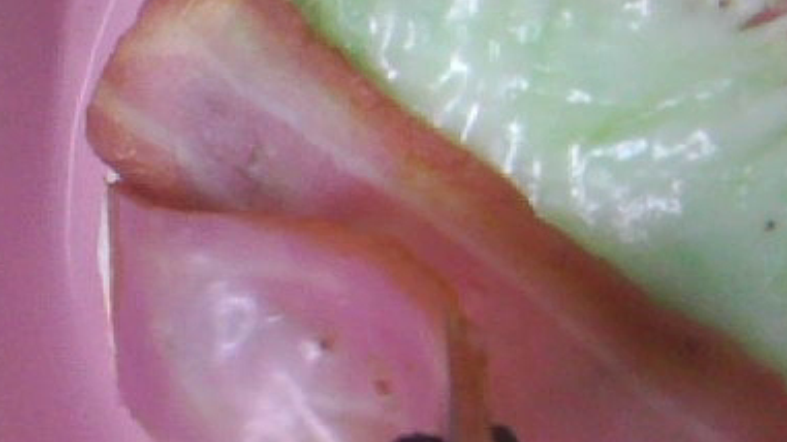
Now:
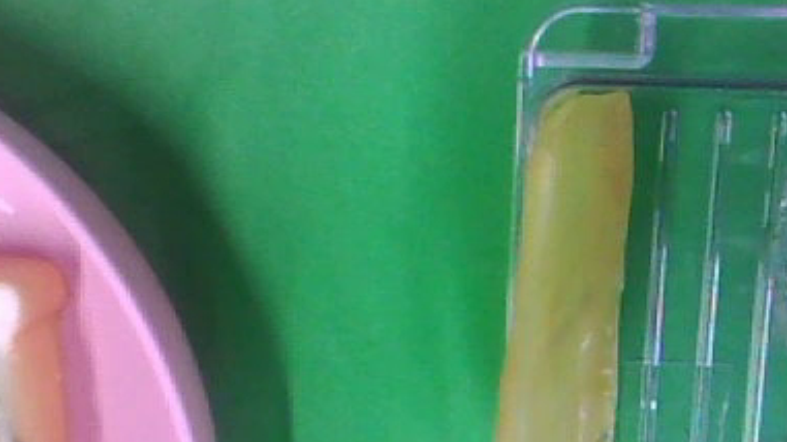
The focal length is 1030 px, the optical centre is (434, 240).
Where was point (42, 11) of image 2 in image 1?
out of view
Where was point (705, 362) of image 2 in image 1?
out of view
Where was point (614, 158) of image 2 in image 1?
out of view
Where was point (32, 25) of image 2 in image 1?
out of view
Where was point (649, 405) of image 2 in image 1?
out of view
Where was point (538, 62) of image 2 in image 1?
out of view
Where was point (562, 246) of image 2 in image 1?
out of view
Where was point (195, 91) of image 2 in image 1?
out of view
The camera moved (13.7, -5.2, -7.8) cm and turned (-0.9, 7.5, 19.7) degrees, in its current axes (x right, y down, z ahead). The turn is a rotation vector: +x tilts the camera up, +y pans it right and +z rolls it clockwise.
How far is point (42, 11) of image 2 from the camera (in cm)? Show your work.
Same point in image 1: out of view, so can't triangulate
Depth by eye ≈ 23.6 cm
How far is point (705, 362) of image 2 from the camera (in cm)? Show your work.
Same point in image 1: out of view, so can't triangulate
Depth by eye ≈ 23.0 cm
